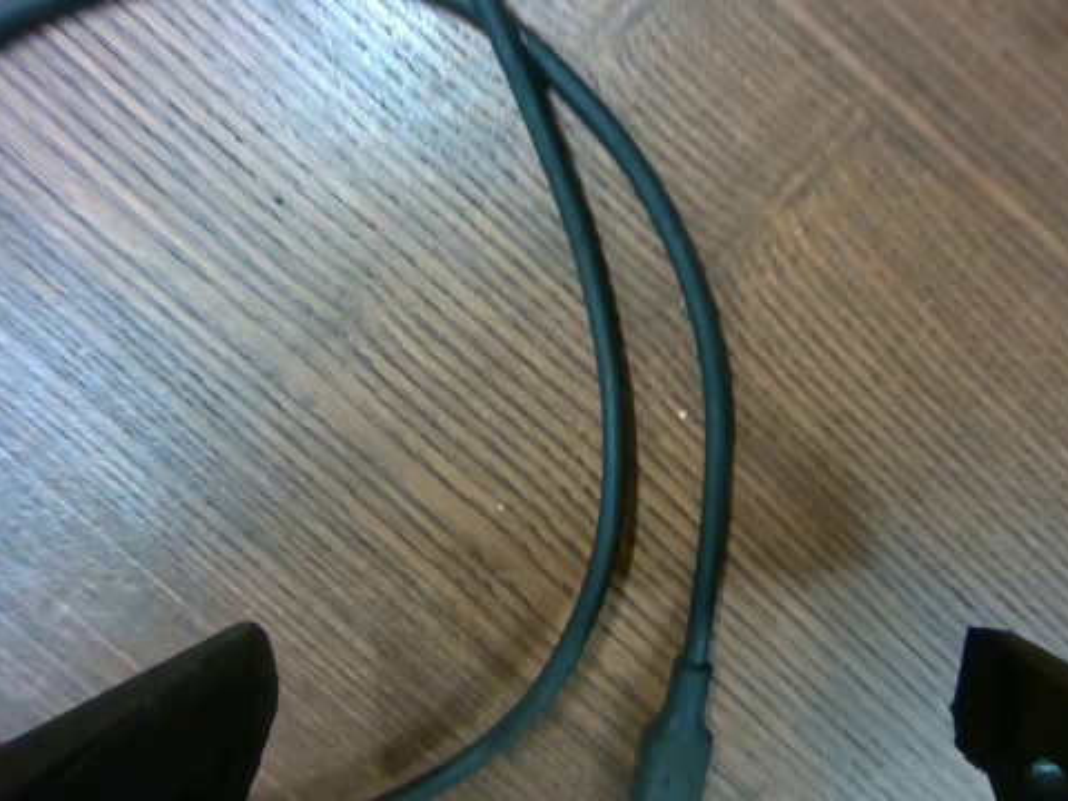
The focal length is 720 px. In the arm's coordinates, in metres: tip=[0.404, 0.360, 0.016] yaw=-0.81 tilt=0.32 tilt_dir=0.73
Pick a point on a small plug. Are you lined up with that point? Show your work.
Small plug: pixel (675, 748)
Spot straight below the gripper: (624, 595)
Error right in the image ≈ 0.008 m
Error up in the image ≈ -0.023 m
Image right, in the arm's axes = (cos(yaw), sin(yaw)) = (cos(-0.81), sin(-0.81)) = (0.689, -0.724)
Image up, in the arm's axes = (-sin(yaw), cos(yaw)) = (0.724, 0.689)
Move = error right × image right + error up × image up = 0.008 × (0.689, -0.724) + (-0.023) × (0.724, 0.689) = (-0.011, -0.022) m
Goal = tip + move = (0.404, 0.360) + (-0.011, -0.022) = (0.393, 0.338) m
Length of the move = √((-0.011)² + (-0.022)²) = 0.025 m
Lined up (within 0.02 m)? 0.025 ≥ 0.02, so no
